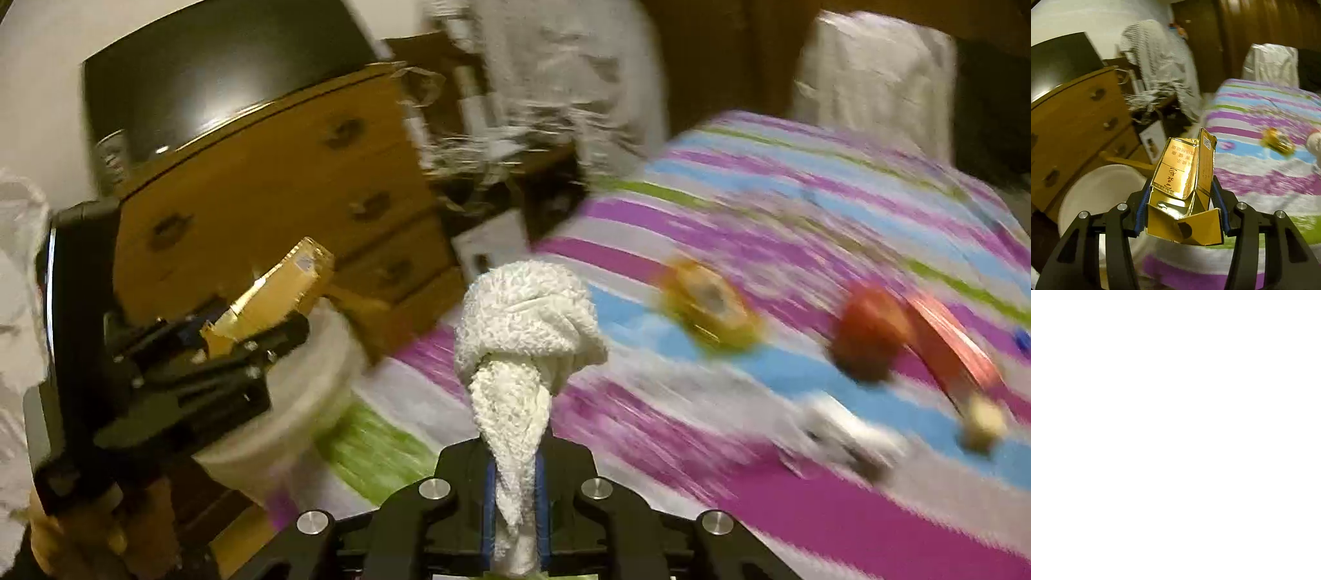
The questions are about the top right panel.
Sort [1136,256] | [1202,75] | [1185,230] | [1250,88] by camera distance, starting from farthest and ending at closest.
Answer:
1. [1202,75]
2. [1250,88]
3. [1136,256]
4. [1185,230]

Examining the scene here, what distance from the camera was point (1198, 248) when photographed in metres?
0.154

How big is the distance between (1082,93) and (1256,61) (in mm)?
1675

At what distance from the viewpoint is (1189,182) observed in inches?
3.84

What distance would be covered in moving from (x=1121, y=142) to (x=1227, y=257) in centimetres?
81.6

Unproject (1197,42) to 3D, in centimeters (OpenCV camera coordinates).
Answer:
(37.7, -190.7, 201.3)

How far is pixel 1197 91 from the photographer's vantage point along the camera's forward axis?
187.2cm

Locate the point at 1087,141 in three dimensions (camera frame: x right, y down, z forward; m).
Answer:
(-0.450, -0.019, 0.585)

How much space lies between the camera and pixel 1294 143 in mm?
301

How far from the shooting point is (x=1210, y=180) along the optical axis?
105mm

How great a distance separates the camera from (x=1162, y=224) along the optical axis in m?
0.075

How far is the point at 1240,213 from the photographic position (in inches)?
2.66

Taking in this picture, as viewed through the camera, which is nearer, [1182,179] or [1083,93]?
[1182,179]

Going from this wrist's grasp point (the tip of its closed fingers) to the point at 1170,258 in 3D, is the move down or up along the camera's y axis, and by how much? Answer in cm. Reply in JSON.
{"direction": "down", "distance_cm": 13.2}

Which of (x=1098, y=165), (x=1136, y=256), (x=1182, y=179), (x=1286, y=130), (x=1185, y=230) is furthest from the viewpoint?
(x=1098, y=165)

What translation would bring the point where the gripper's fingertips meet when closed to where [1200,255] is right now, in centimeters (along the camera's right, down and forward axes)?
(2.5, 11.9, 1.4)

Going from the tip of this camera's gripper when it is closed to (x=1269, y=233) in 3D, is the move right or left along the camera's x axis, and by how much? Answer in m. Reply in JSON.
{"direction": "right", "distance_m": 0.048}

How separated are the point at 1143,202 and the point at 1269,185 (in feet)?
0.819

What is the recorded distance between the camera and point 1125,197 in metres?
0.372

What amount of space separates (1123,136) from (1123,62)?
2.779 ft

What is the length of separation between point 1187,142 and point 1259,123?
1.384ft

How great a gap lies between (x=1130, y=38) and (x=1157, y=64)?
46.8cm

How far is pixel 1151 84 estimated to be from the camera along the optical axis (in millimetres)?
1196

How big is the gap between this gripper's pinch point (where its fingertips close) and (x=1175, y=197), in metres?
0.038

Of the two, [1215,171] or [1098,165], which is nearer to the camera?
[1215,171]

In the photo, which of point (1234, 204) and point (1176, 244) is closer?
point (1234, 204)

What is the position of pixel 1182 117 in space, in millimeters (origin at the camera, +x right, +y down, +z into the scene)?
(71, -278, 1383)
